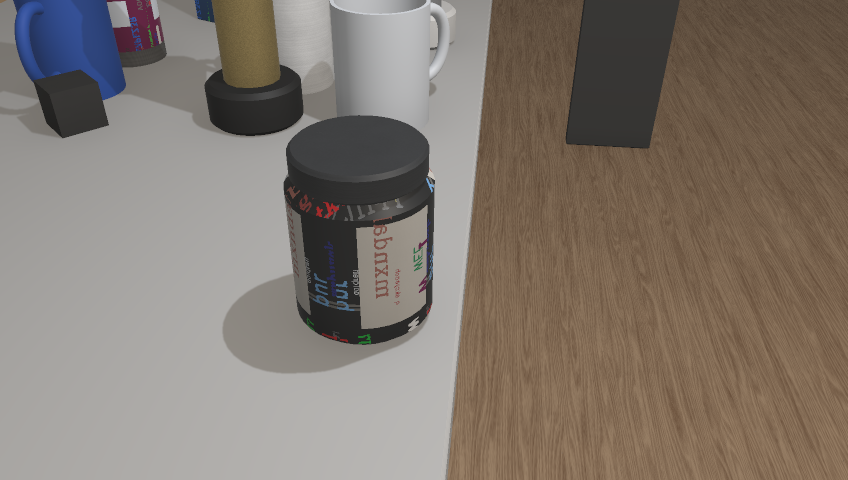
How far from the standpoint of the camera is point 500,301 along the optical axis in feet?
4.45

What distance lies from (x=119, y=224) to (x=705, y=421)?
0.96m

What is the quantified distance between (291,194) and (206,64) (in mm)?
418

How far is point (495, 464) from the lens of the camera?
3.425ft

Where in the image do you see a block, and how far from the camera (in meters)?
(71, 103), 0.550 meters

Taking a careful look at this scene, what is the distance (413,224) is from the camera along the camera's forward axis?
0.33m

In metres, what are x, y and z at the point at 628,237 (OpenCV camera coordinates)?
(0.441, -0.005, 1.542)

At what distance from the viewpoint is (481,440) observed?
1080 millimetres

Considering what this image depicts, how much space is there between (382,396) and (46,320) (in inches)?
7.40

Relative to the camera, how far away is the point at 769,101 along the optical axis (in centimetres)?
216.3

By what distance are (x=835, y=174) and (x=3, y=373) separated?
6.263 ft

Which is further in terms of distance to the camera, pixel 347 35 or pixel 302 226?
pixel 347 35

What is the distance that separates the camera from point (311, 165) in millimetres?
316

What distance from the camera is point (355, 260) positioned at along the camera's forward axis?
328 mm

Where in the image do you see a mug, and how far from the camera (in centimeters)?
(386, 57), 52.7 centimeters

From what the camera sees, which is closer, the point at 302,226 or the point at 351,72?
the point at 302,226

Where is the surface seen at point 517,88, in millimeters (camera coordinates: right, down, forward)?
(292, -473, 2229)

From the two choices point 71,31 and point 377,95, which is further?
point 71,31

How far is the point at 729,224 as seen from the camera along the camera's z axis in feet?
5.21
